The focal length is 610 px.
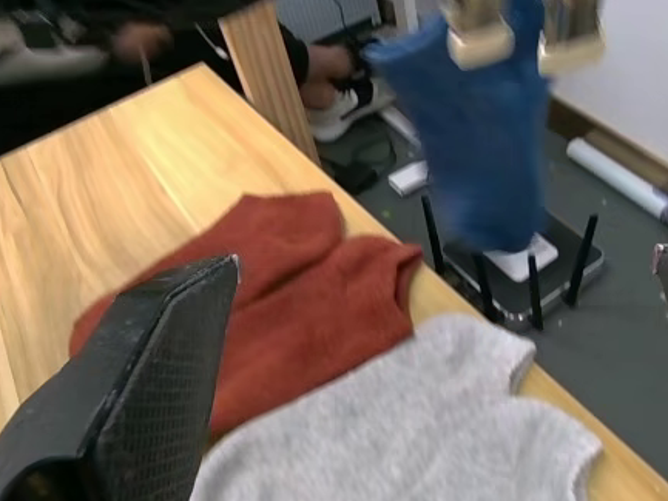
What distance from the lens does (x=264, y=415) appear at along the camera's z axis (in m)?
0.321

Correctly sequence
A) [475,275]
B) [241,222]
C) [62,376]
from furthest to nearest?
[475,275]
[241,222]
[62,376]

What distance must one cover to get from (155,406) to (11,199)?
0.514m

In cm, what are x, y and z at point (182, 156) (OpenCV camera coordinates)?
(-12.5, -7.9, 51.0)

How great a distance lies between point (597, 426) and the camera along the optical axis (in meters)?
0.288

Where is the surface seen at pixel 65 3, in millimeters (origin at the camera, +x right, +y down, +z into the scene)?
(-84, -78, 191)

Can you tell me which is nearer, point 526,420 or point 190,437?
point 190,437

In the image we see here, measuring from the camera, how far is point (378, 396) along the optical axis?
31.6 centimetres

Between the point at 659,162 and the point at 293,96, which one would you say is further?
the point at 659,162

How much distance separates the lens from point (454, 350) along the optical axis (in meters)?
0.323

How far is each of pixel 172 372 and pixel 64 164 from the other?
0.519 metres

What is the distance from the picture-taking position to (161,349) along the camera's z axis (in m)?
0.076

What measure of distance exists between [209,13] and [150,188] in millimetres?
319

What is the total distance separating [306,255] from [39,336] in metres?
0.180

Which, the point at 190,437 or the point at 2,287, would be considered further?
the point at 2,287

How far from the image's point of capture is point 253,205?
0.440 metres

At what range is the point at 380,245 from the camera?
38.0 cm

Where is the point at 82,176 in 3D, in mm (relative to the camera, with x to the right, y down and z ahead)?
(-210, -63, 523)

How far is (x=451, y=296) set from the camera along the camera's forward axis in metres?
0.351

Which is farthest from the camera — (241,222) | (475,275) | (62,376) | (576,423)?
(475,275)

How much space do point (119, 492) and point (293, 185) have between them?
39.2 centimetres

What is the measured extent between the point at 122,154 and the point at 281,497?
1.148 ft

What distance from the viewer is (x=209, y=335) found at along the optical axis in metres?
0.092
